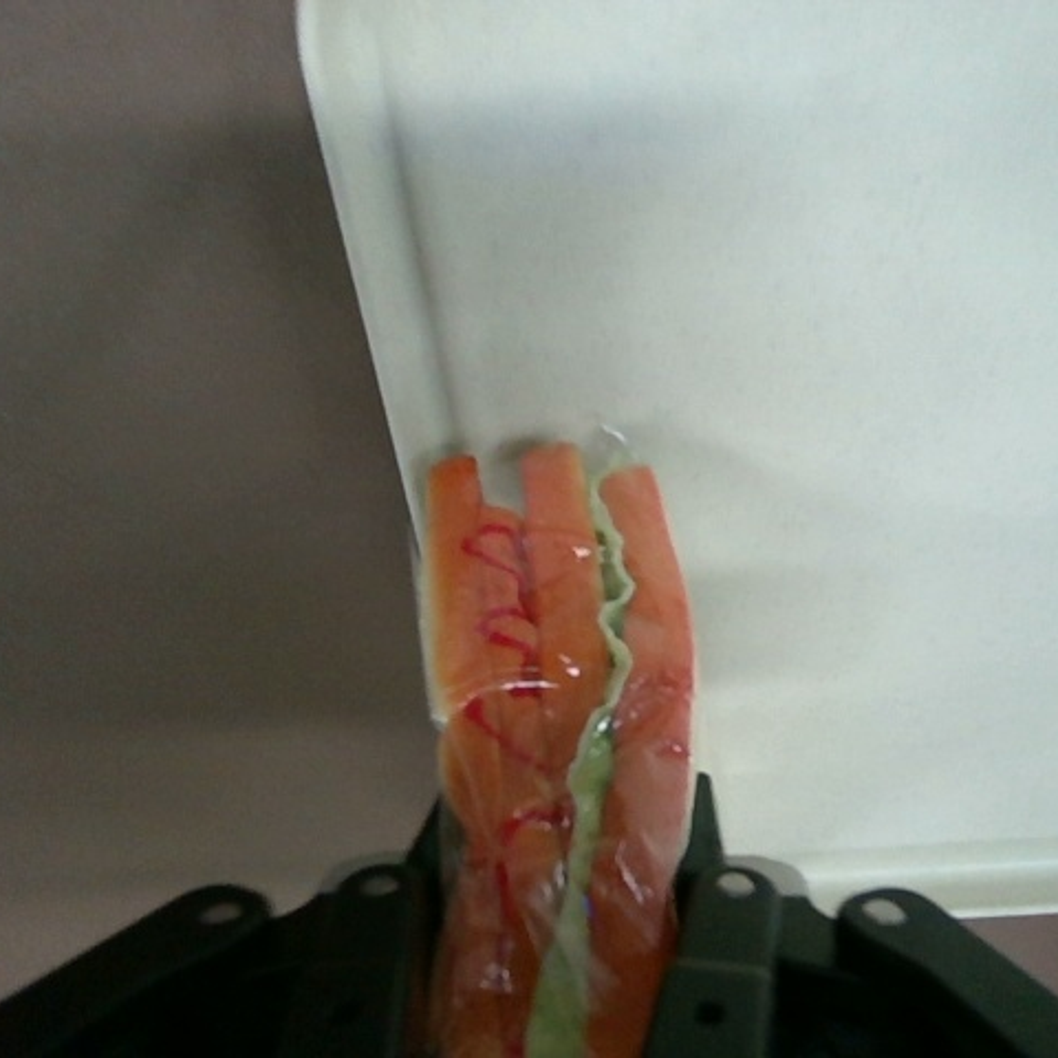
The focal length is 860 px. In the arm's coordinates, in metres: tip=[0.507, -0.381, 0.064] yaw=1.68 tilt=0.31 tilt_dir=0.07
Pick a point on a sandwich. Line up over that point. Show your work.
Sandwich: pixel (554, 706)
Going straight down, the gripper lands at: (600, 634)
Error right in the image: about -0.002 m
Error up in the image: about 0.040 m (measured in the arm's xy plane; from this camera angle, the point appears below the landing spot)
Image right, in the arm's axes = (cos(yaw), sin(yaw)) = (cos(1.68), sin(1.68)) = (-0.109, 0.994)
Image up, in the arm's axes = (-sin(yaw), cos(yaw)) = (-0.994, -0.109)
Move = error right * image right + error up * image up = -0.002 * (-0.109, 0.994) + 0.040 * (-0.994, -0.109) = (-0.040, -0.006) m
Target = tip + move = (0.507, -0.381) + (-0.040, -0.006) = (0.467, -0.387) m
Distance to move = sqrt((-0.040)^2 + (-0.006)^2) = 0.040 m
Lined up to begin with (within 0.02 m)? 0.040 >= 0.02, so no
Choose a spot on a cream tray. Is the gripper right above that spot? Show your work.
Cream tray: pixel (929, 441)
Going straight down, the gripper lands at: (600, 634)
Error right in the image: about 0.076 m
Error up in the image: about 0.052 m
Image right, in the arm's axes = (cos(yaw), sin(yaw)) = (cos(1.68), sin(1.68)) = (-0.109, 0.994)
Image up, in the arm's axes = (-sin(yaw), cos(yaw)) = (-0.994, -0.109)
Move = error right * image right + error up * image up = 0.076 * (-0.109, 0.994) + 0.052 * (-0.994, -0.109) = (-0.060, 0.070) m
Target = tip + move = (0.507, -0.381) + (-0.060, 0.070) = (0.447, -0.311) m
Distance to move = sqrt((-0.060)^2 + 0.070^2) = 0.092 m
Lined up (within 0.02 m)? 0.092 >= 0.02, so no
